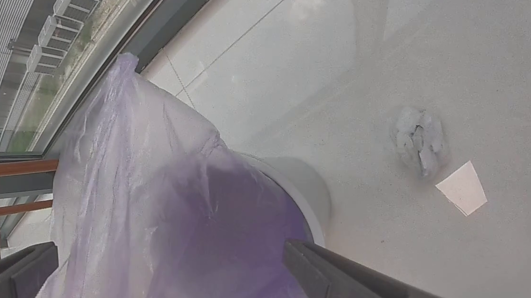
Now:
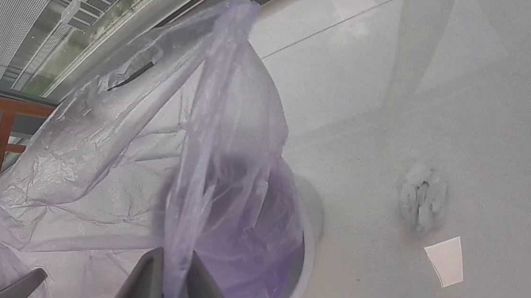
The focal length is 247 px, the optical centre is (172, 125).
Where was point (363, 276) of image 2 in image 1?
[385, 235]
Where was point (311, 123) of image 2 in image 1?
[290, 101]
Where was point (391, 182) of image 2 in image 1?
[385, 135]
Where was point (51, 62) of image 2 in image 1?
[28, 114]
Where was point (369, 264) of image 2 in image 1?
[388, 221]
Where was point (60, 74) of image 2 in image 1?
[40, 124]
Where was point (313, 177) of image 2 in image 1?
[307, 153]
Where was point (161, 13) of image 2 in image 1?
[119, 37]
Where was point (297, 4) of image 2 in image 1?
out of view
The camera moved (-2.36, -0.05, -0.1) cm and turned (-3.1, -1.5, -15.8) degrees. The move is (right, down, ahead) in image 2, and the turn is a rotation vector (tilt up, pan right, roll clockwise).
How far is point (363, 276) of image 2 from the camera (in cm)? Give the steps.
In image 1: (385, 235)
Lens distortion: too large to triangulate
Depth ≈ 31.0 cm
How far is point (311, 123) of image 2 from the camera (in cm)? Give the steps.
In image 1: (290, 101)
Lens distortion: too large to triangulate
Depth ≈ 42.8 cm
